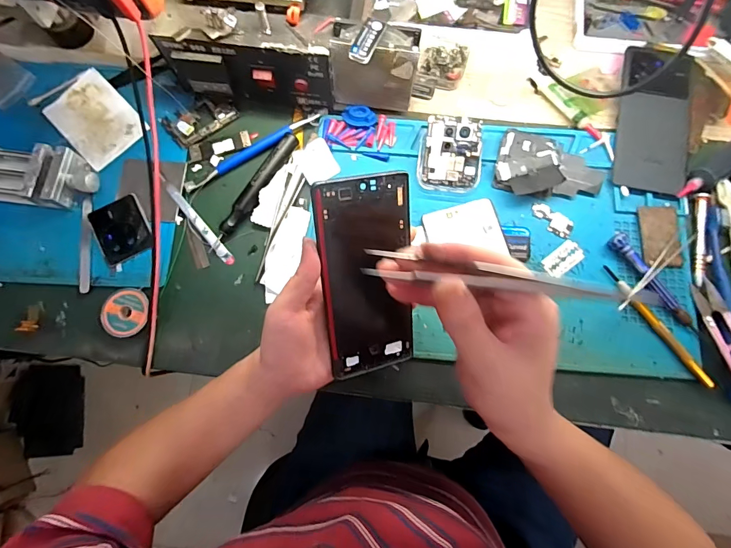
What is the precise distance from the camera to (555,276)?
386 mm

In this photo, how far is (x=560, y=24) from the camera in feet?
1.50

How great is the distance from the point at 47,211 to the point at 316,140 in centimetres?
28.5

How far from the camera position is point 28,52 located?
0.44 m

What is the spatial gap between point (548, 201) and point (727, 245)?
0.18 m

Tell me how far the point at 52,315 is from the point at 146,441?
0.549ft

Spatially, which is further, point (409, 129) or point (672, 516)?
point (409, 129)

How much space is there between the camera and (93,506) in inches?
12.17

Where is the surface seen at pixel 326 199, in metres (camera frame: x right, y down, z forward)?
(-0.027, -0.052, 0.273)

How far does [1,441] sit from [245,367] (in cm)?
118.8

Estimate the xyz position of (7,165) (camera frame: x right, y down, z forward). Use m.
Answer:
(-0.383, -0.117, 0.421)

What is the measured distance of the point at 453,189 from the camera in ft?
1.34

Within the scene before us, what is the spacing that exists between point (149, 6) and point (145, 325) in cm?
26.5

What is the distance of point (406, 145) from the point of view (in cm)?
41.9

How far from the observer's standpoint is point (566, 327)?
37.6 cm

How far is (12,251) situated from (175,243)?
0.16 meters

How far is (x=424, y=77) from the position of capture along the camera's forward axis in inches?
17.32

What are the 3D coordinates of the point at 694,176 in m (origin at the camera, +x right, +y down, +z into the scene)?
(0.334, -0.099, 0.398)

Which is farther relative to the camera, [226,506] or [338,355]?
[226,506]

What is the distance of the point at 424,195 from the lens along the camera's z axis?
1.334 ft

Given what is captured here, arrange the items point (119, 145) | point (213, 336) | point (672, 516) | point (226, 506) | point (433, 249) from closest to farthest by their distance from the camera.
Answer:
point (433, 249) < point (672, 516) < point (213, 336) < point (119, 145) < point (226, 506)

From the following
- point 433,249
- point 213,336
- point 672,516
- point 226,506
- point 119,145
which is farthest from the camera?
point 226,506
